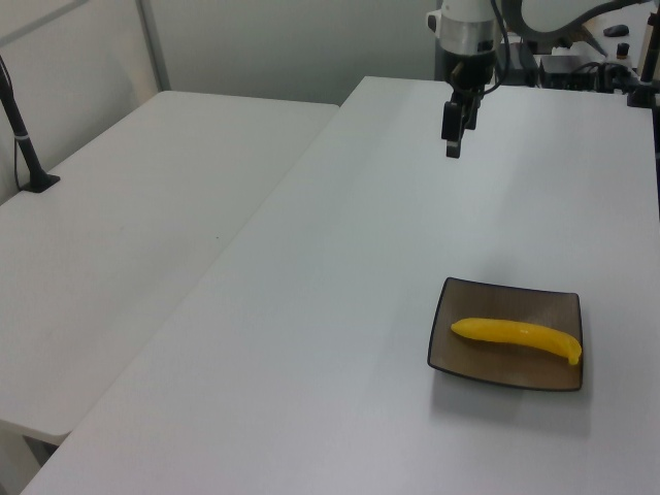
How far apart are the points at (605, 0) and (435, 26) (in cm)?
26.5
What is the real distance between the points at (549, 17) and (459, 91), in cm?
20.6
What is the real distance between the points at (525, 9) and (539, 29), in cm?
3.2
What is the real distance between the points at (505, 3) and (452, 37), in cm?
12.3
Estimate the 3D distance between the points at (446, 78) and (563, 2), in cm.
23.4
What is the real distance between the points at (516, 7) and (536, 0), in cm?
2.7
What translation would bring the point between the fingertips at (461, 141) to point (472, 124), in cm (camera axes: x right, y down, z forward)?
2.4, -3.3, 2.0
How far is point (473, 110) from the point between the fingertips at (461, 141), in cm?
5.7
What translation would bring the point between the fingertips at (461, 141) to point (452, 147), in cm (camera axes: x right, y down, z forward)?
-2.5, 1.8, -5.1
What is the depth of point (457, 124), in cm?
95.0
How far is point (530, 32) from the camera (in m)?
0.788
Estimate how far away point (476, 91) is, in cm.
99.0
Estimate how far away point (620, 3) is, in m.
0.757
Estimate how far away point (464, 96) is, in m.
0.954
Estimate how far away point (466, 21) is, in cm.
87.5
